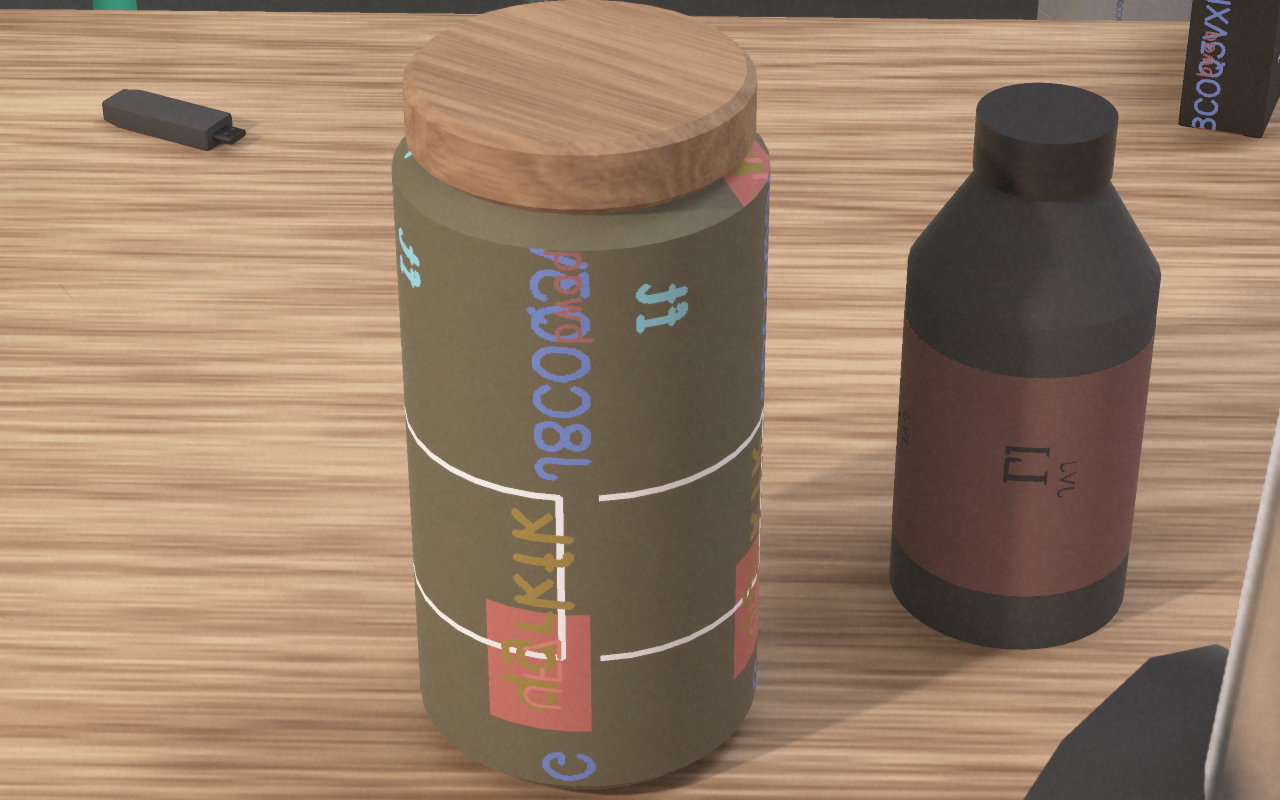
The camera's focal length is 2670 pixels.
range to the jar near (x=584, y=385) (cm)	50.6
the bottle near (x=1024, y=382) vs the plug near (x=170, y=119) farther	plug
farther from camera (point (x=1236, y=290) vs point (x=458, y=5))	point (x=458, y=5)
depth reading for point (x=360, y=661) (cm)	60.4
point (x=1257, y=18) or point (x=643, y=736) farther away	point (x=1257, y=18)
